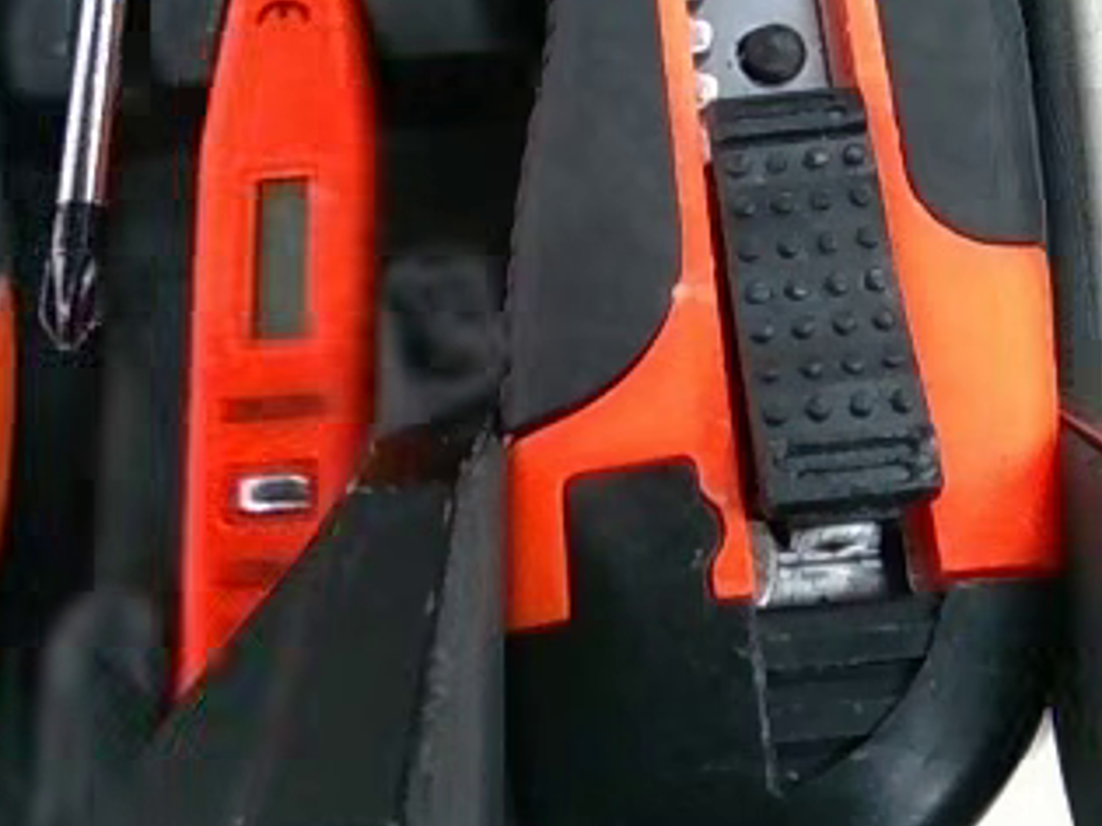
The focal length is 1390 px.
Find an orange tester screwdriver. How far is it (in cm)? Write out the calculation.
Location: (285, 183)
Edges: (202, 173), (377, 179)
Apparent span = √((377 - 202)² + (179 - 173)²) = 175 px
True span ≈ 1.7 cm
Depth = focal length · true span / apparent span = 1390 · 1.7 / 175 = 13.5 cm
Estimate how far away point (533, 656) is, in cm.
9.1
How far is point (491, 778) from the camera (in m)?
0.085
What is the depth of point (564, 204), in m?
0.100
